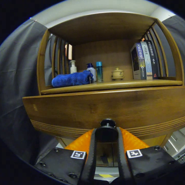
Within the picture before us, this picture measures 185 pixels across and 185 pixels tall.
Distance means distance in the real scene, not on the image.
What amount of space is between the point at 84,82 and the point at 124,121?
0.251 metres

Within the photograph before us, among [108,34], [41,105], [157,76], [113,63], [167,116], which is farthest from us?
[113,63]

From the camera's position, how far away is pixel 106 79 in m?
0.582

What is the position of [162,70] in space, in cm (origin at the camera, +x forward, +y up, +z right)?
(28.0, 12.8, 33.2)

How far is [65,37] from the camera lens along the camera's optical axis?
402 millimetres

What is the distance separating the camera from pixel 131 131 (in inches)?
5.88

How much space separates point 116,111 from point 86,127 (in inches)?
3.37

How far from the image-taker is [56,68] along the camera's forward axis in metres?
0.421

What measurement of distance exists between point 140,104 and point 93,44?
625 millimetres

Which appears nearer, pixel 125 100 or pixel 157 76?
pixel 125 100

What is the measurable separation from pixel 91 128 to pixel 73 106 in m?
0.070

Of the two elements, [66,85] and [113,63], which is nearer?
[66,85]

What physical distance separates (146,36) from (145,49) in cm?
15.0

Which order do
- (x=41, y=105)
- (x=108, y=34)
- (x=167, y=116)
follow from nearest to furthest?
(x=167, y=116) < (x=41, y=105) < (x=108, y=34)

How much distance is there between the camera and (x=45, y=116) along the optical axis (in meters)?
0.210

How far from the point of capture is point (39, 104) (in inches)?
8.20

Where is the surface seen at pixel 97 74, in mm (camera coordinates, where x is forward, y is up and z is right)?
(541, 134, 29)

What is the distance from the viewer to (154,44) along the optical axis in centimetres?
27.7

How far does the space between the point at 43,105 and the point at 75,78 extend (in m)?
0.194

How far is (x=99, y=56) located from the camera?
563 millimetres

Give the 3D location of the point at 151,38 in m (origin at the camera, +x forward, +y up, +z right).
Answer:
(0.277, 0.365, 0.315)

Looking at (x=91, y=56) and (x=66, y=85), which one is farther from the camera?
(x=91, y=56)

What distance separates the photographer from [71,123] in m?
0.188
